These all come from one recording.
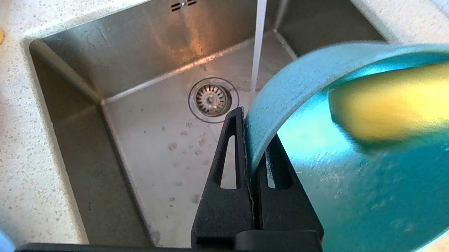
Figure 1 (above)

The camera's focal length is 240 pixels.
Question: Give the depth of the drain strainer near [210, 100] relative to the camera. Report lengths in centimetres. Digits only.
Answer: 57

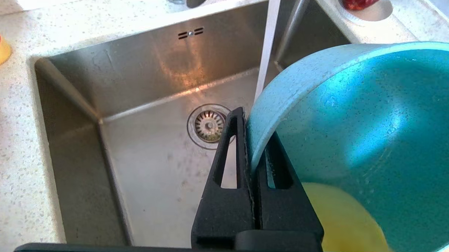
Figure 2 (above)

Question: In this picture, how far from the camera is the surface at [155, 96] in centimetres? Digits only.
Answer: 57

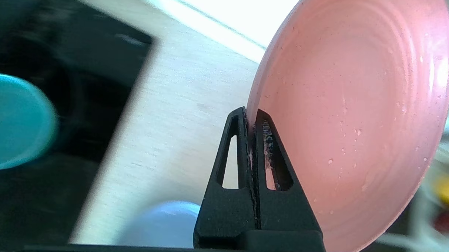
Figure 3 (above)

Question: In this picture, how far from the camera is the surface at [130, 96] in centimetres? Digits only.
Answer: 41

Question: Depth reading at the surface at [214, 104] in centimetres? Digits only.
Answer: 47

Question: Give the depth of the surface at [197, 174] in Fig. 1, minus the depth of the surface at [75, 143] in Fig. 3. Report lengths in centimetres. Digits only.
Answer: 14

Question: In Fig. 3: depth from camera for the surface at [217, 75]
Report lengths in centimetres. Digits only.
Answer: 48

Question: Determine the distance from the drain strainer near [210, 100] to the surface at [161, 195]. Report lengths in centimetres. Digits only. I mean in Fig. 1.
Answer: 24

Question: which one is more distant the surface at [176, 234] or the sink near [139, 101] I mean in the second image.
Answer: sink near [139, 101]

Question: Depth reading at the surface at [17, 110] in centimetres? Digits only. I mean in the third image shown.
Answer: 33

